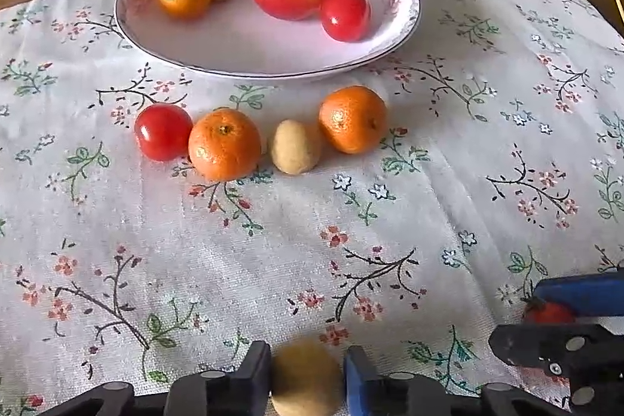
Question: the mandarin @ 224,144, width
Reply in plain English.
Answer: Around 3.3 cm across.

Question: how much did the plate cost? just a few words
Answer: can't tell from the photo

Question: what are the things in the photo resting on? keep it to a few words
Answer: a cloth-covered table

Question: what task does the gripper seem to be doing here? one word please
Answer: sorting

